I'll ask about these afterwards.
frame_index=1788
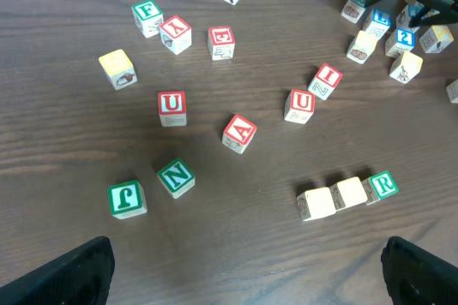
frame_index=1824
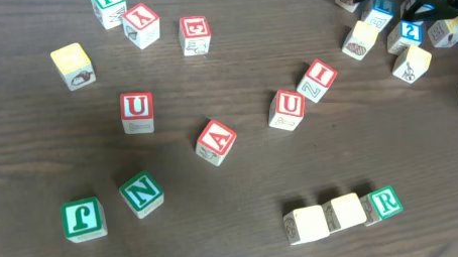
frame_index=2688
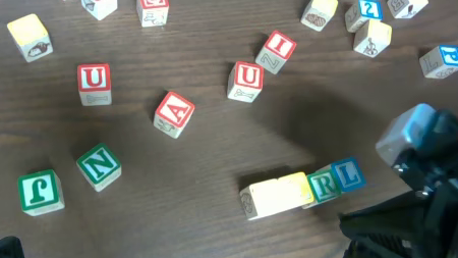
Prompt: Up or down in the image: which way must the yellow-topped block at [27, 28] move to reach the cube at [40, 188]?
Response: Down.

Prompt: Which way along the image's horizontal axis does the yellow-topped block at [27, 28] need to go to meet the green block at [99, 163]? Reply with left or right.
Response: Right.

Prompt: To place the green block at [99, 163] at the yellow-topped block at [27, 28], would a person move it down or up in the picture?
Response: Up.

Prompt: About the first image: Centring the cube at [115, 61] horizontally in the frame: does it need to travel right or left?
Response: Right.

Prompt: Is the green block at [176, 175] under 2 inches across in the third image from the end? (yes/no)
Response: Yes.

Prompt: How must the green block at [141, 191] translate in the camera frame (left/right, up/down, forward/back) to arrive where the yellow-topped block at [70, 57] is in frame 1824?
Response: Left 3.2 inches, up 5.2 inches, forward 1.4 inches.

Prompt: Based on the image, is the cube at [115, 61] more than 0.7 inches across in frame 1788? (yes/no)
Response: Yes.

